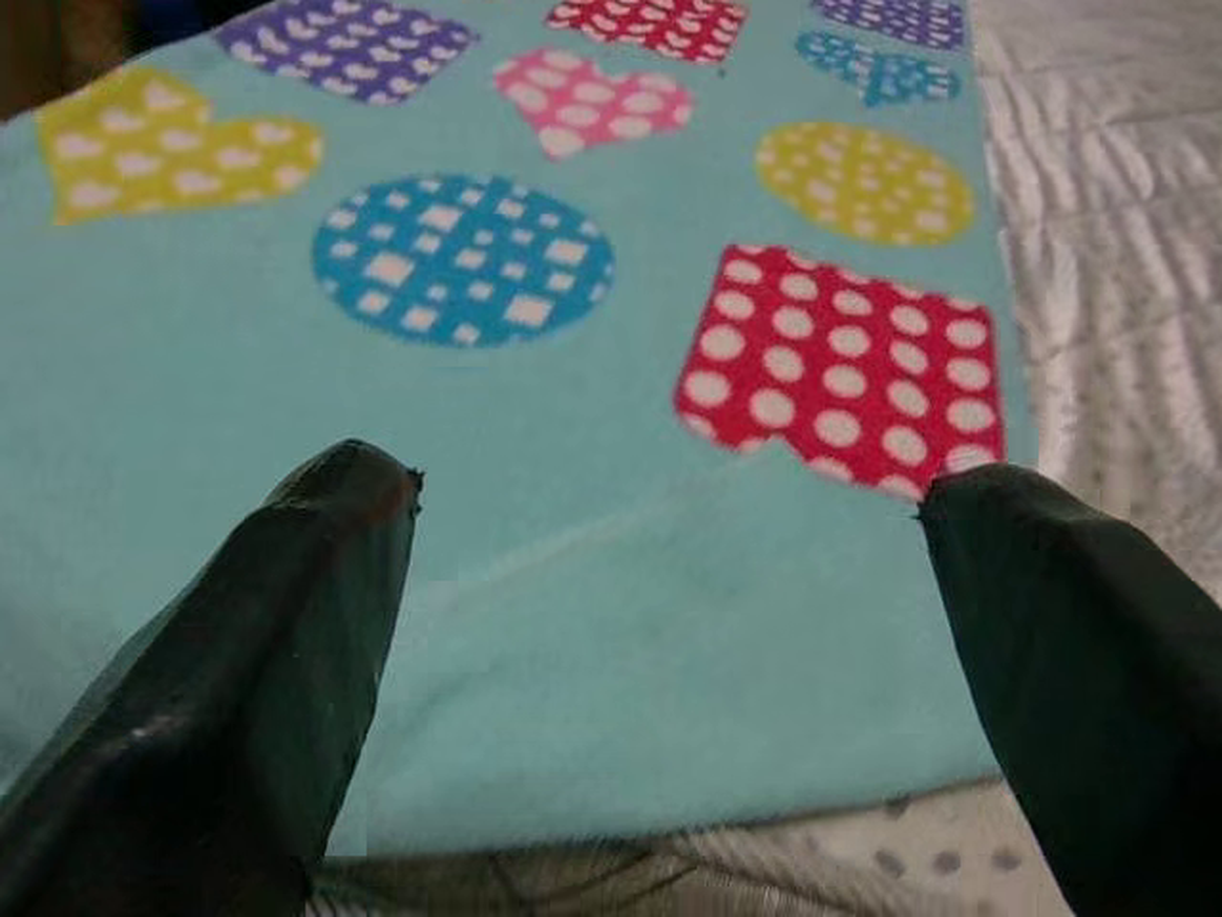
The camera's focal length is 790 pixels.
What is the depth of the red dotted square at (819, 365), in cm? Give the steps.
True size ~ 13.4 cm
Endpoints: (697, 330), (1001, 419)
Size in pixels = sqrt((1001 - 697)**2 + (419 - 330)**2) = 317 px
Depth = focal length * true size / size in pixels = 790 * 13.4 / 317 = 33.4 cm
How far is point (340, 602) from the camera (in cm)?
7.4
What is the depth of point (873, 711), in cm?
22.6
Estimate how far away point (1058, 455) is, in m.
0.326
